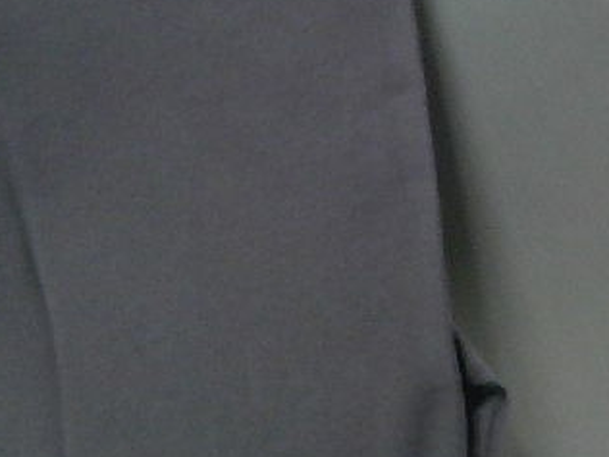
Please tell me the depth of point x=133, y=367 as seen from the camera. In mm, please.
251 millimetres
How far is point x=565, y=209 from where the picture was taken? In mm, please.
240 millimetres
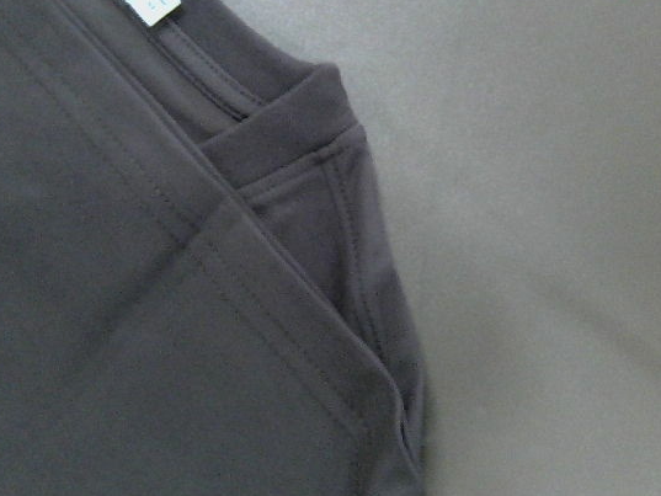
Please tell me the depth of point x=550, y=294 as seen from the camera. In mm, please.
157 millimetres
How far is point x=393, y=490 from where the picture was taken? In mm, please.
152 millimetres
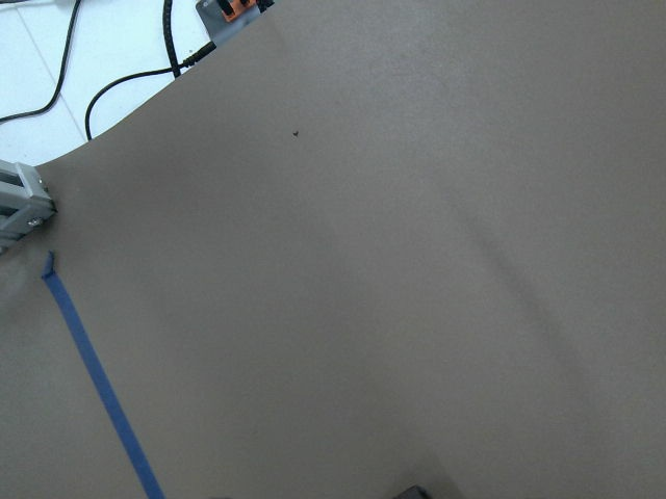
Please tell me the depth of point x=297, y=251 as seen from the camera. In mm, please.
281 millimetres
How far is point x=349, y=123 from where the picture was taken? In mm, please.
284 millimetres
